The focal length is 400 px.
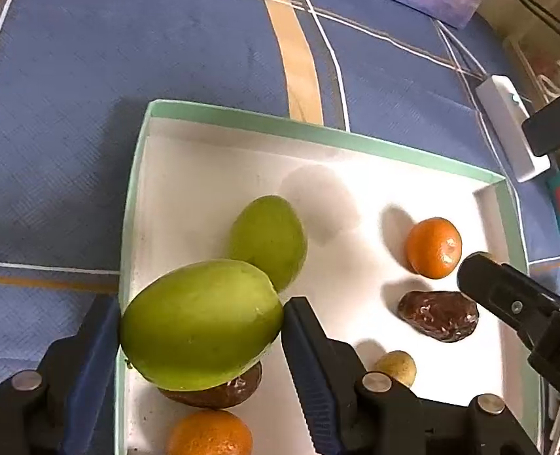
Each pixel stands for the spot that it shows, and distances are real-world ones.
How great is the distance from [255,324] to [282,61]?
209mm

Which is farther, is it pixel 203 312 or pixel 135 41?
pixel 135 41

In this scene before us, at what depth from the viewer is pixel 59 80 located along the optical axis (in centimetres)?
19.3

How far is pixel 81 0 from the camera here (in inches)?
8.50

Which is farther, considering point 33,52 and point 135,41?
point 135,41

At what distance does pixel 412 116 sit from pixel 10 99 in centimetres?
29.5

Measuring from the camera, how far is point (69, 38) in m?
0.203

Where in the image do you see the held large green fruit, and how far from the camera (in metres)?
[201,333], 0.105 metres

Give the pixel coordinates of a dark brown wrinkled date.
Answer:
[212,391]

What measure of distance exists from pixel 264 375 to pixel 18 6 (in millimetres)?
274

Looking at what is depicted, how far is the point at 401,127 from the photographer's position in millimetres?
301

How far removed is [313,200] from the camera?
9.51 inches

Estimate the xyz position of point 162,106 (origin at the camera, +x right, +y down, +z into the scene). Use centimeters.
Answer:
(-5.7, -6.0, 18.6)

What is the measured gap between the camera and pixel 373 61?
0.320 meters

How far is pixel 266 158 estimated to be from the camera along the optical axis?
0.773 ft

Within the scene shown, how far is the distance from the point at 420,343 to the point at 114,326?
0.670ft

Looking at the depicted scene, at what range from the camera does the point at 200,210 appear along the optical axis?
20.7 centimetres

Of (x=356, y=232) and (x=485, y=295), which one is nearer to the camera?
(x=485, y=295)

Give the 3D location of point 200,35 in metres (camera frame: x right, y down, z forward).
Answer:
(-0.050, -0.130, 0.246)
